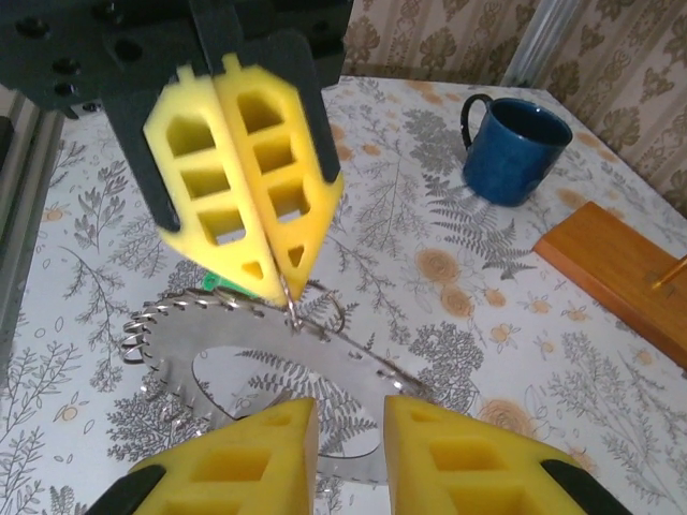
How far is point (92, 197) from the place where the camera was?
0.353 meters

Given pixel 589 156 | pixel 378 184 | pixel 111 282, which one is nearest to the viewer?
pixel 111 282

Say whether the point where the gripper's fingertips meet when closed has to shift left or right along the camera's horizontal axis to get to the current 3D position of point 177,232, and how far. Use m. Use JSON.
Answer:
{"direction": "left", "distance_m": 0.044}

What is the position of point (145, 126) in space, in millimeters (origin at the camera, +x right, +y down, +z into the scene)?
(-48, -31, 99)

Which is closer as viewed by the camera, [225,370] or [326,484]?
[326,484]

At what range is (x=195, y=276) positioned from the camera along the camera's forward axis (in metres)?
0.322

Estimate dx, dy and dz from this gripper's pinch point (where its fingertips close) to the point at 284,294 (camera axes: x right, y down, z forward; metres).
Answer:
(-0.018, -0.025, 0.024)

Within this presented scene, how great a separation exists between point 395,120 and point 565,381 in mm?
367

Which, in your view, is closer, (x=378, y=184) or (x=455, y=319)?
(x=455, y=319)

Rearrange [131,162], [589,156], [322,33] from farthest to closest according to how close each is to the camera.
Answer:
[589,156], [322,33], [131,162]

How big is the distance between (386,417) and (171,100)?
0.087 meters

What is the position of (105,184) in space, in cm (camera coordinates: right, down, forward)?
(-21.2, -6.4, 36.6)

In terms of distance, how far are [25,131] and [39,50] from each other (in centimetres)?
37.9

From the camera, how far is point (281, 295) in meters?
0.117

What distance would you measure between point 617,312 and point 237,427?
1.343 feet

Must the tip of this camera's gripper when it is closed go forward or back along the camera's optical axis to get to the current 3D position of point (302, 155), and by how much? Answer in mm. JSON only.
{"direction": "forward", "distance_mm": 17}

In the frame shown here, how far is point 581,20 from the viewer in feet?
2.178

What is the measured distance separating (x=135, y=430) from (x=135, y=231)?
163mm

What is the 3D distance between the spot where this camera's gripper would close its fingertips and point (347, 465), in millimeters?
172

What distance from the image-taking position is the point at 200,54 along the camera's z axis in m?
0.102

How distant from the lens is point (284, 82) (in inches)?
4.15

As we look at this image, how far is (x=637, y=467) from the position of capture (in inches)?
11.45

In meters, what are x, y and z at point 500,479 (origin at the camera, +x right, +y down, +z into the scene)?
(0.022, 0.031, 0.059)

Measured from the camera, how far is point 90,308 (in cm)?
28.7

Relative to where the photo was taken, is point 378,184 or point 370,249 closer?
point 370,249

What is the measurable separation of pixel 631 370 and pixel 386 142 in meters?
0.339

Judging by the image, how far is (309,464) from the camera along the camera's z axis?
0.077 metres
